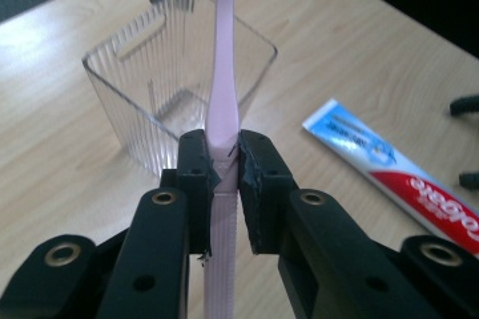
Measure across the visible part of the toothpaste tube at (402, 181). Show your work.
Actual size ≈ 3.7 cm
Opposite edges: (391, 196), (416, 165)
Apparent size = sqrt((416 - 391)^2 + (196 - 165)^2) = 40 px
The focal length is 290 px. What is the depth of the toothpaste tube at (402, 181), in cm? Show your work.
Distance = focal length * actual size / apparent size = 290 * 3.7 / 40 = 26.8 cm
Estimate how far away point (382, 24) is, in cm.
40.0
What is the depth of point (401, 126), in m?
0.328
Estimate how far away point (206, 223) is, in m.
0.084
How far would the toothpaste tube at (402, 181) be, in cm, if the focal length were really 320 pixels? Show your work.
Distance = focal length * actual size / apparent size = 320 * 3.7 / 40 = 29.6 cm
